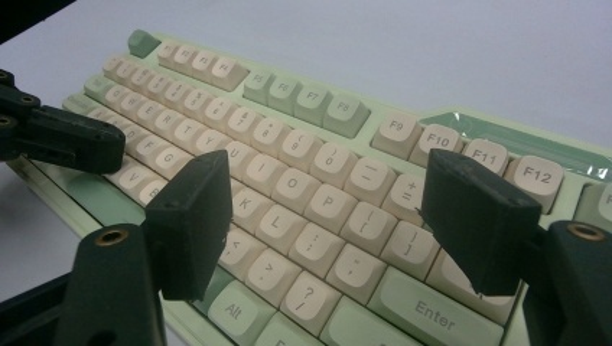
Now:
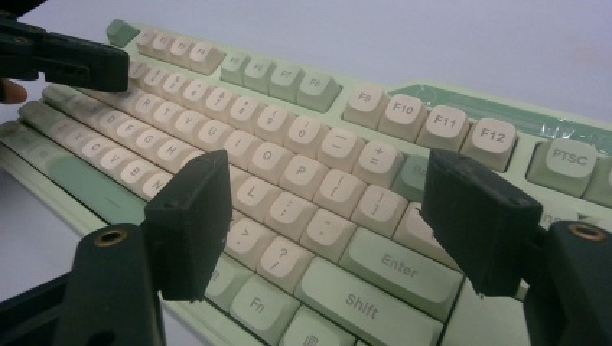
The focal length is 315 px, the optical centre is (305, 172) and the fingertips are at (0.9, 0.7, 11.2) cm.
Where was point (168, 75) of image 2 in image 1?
[189, 91]
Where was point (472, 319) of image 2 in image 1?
out of view
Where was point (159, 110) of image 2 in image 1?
[180, 127]
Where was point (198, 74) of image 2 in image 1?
[220, 90]
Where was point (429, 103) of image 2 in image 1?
[464, 133]
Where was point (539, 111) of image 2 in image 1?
[585, 148]
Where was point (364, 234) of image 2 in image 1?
[395, 275]
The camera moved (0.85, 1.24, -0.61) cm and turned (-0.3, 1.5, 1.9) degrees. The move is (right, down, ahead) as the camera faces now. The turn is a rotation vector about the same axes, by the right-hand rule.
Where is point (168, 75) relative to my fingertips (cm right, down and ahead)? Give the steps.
In image 1: (189, 91)
Lens distortion: small
Corrected for the turn = (189, 91) rotated by (0.3, -1.5, -1.9) degrees = (177, 92)
Shift in y = 92 - 75 = 17 px
Pixels from centre = 92 - 172 = -80 px
Depth = (focal length · move down - pixels from centre · move ahead) / shift = (315 · 1.24 - (-80) · (-0.61)) / 17 = (390.6 - 48.8) / 17 = 341.8 / 17 = 20.1 cm
Right of the camera = (x - centre x) · depth / focal length = (168 - 305) · 20.1 / 315 = -8.7 cm
Down from the camera = (y - centre y) · depth / focal length = (75 - 172) · 20.1 / 315 = -6.2 cm
Offset = (right, down, depth) - fingertips = (-8.7, -6.2, 20.1) - (0.9, 0.7, 11.2) = (-9.6, -6.9, 8.9) cm
Would closing now pinch that exact spot? no
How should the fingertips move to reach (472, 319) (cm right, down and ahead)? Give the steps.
In image 1: out of view, so can't triangulate
Depth ≈ 10.4 cm
Right of the camera = (x - centre x) · depth / focal length = (472 - 305) · 10.4 / 315 = 5.5 cm
Down from the camera = (y - centre y) · depth / focal length = (319 - 172) · 10.4 / 315 = 4.9 cm
Offset = (right, down, depth) - fingertips = (5.5, 4.9, 10.4) - (0.9, 0.7, 11.2) = (4.6, 4.2, -0.8) cm
Would closing now pinch that exact spot? no
